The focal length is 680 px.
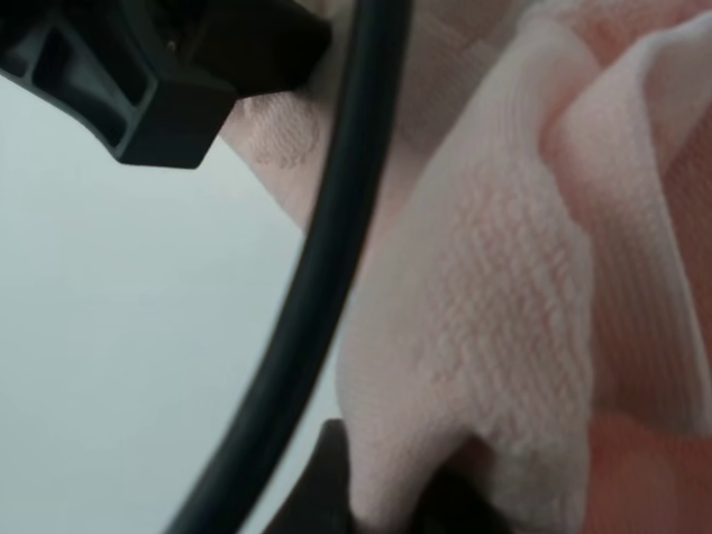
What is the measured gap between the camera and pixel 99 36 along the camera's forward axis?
12.1 centimetres

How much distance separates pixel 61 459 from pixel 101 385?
0.181ft

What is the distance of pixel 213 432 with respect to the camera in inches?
10.03

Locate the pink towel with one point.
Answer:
[501, 313]

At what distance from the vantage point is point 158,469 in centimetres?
27.7

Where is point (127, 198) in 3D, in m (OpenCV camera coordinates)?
(-0.087, -0.026, 0.261)

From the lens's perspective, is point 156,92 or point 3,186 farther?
point 3,186

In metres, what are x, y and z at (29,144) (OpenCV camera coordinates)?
(-0.137, -0.051, 0.291)

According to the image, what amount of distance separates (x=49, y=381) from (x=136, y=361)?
6.4cm

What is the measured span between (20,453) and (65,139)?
0.527 ft

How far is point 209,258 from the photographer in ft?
0.791

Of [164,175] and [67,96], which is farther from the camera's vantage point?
[164,175]

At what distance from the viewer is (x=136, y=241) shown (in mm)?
262

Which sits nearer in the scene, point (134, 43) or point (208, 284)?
point (134, 43)

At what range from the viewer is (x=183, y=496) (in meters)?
0.269

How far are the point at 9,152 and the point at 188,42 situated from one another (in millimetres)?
212

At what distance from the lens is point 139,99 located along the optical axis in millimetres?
119

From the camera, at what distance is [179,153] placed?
130 millimetres
